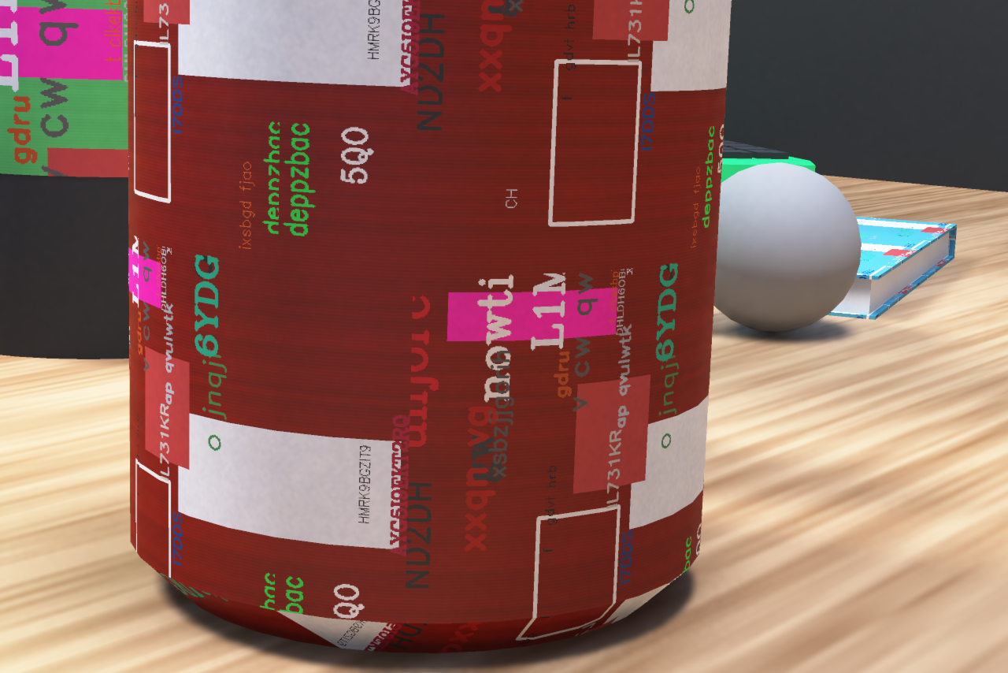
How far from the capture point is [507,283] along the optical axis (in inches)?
7.88

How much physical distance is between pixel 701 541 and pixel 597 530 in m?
0.055

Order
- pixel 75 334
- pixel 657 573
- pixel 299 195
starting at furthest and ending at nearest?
1. pixel 75 334
2. pixel 657 573
3. pixel 299 195

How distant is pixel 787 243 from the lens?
419 millimetres

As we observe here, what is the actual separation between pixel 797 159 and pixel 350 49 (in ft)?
2.141

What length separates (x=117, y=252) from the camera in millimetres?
377

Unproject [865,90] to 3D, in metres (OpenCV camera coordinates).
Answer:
(0.185, -0.126, 0.888)

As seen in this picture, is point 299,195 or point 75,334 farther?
point 75,334

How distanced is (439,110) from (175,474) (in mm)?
58

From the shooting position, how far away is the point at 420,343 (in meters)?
0.200

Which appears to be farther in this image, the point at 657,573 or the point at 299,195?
the point at 657,573

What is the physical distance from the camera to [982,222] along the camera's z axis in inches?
28.01

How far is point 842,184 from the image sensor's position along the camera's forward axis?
86.2cm

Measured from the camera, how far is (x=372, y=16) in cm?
19.3

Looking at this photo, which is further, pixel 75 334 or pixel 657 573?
pixel 75 334

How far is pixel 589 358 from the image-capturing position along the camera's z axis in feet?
0.678

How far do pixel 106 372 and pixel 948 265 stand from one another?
1.034 ft

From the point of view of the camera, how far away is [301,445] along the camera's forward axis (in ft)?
0.670

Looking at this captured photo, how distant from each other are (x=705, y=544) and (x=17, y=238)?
0.185 meters

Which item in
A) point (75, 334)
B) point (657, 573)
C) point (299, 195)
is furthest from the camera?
point (75, 334)

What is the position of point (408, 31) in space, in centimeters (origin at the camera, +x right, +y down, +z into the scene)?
(-1.1, -3.4, 19.3)

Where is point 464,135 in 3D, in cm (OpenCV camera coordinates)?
(-0.4, -2.3, 19.6)

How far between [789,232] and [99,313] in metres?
0.164
